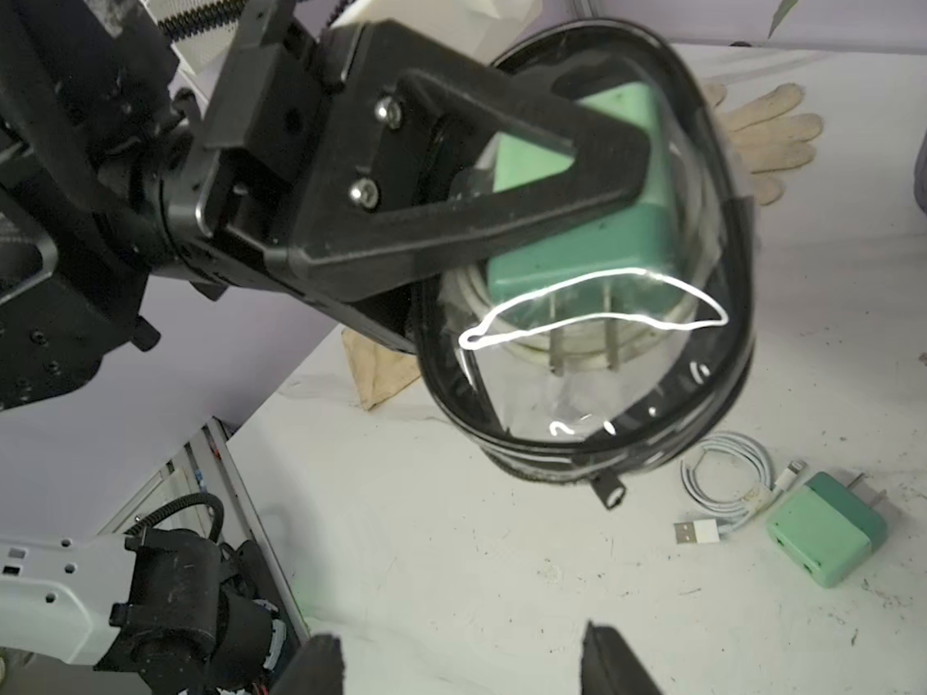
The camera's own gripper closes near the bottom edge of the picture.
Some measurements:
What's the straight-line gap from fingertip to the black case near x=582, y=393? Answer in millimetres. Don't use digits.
fifty-four millimetres
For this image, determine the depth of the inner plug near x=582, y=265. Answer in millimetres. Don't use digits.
one hundred eighteen millimetres
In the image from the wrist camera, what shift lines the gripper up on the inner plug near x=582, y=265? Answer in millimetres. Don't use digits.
right twenty-six millimetres; up fifty millimetres
